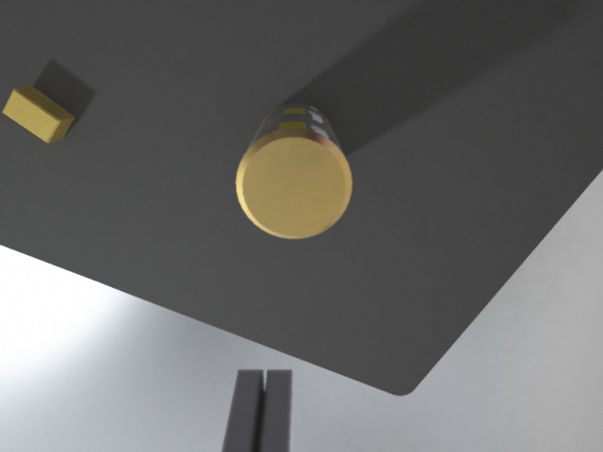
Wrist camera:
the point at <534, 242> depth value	36.2 centimeters
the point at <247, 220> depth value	35.1 centimeters
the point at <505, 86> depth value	30.4 centimeters
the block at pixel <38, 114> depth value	28.9 centimeters
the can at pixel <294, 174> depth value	20.7 centimeters
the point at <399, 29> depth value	28.6 centimeters
